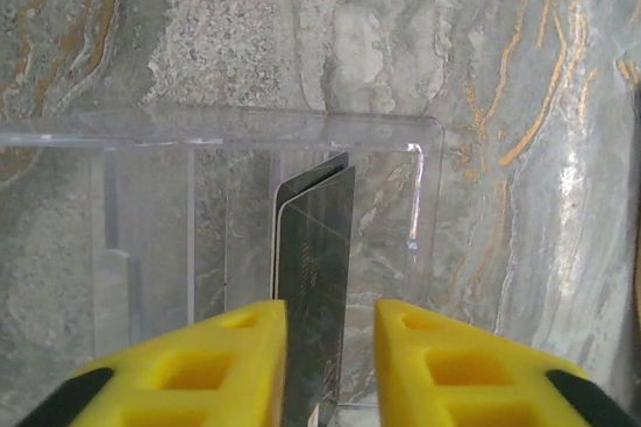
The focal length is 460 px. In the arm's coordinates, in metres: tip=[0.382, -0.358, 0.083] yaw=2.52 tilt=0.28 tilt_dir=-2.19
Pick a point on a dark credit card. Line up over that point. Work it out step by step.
Dark credit card: pixel (318, 260)
Where the gripper would land: (329, 271)
Error right in the picture ≈ -0.002 m
Error up in the picture ≈ 0.003 m
Picture right, in the arm's axes = (cos(yaw), sin(yaw)) = (cos(2.52), sin(2.52)) = (-0.813, 0.582)
Picture up, in the arm's axes = (-sin(yaw), cos(yaw)) = (-0.582, -0.813)
Move = error right × picture right + error up × picture up = -0.002 × (-0.813, 0.582) + 0.003 × (-0.582, -0.813) = (0.000, -0.004) m
Target = tip + move = (0.382, -0.358) + (0.000, -0.004) = (0.382, -0.362) m
Distance to move = √(0.000² + (-0.004)²) = 0.004 m
Lined up already (within 0.02 m)? 0.004 < 0.02, so yes
